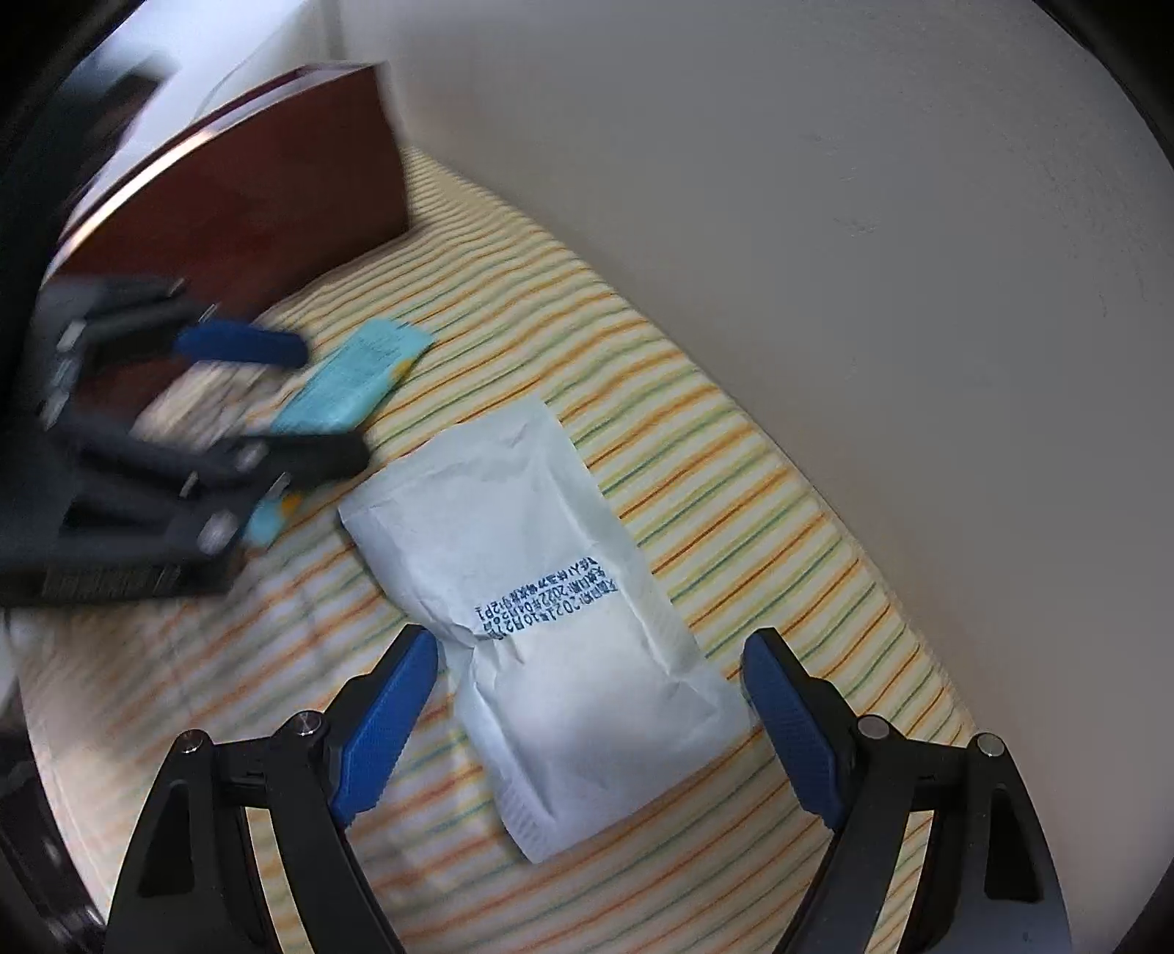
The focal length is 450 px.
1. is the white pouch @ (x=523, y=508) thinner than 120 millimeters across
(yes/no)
Yes.
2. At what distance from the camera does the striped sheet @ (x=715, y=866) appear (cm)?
8.5 centimeters.
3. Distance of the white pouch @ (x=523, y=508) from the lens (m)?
0.111 meters.
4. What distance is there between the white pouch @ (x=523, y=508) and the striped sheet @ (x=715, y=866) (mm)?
106 millimeters.
